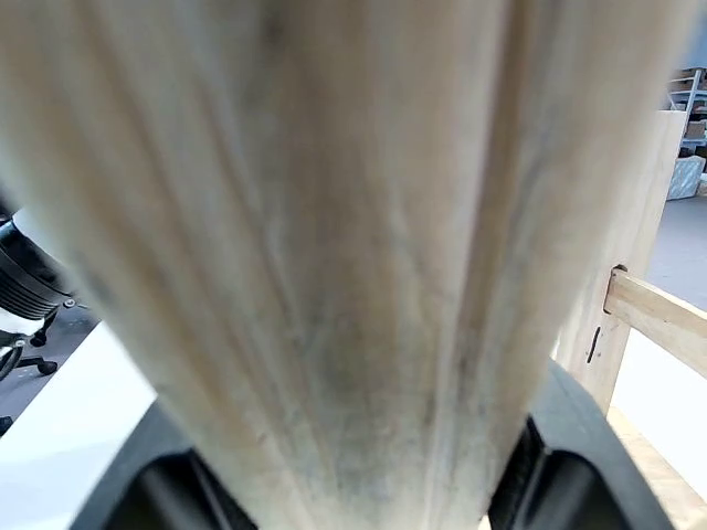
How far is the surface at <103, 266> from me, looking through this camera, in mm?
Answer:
about 61 millimetres
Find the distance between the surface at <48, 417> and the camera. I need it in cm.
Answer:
about 31.5 centimetres
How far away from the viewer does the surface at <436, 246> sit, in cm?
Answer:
about 6.2 centimetres
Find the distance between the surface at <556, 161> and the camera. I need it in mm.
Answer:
about 59 millimetres
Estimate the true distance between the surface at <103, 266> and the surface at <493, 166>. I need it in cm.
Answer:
about 7.3 centimetres
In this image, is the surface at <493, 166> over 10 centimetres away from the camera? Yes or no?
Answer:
no
